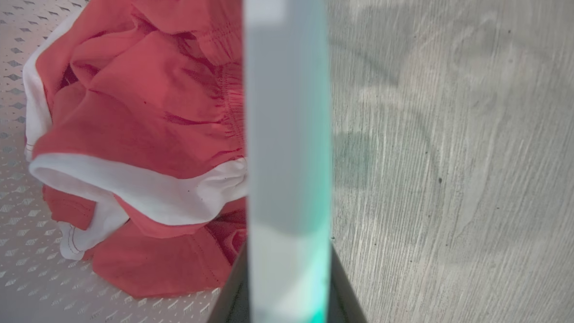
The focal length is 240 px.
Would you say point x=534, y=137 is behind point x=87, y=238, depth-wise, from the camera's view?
No.

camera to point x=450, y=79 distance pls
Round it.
It's roughly 6 inches from the lens.

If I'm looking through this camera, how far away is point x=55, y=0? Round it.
Point x=55, y=0 sits about 6 inches away.

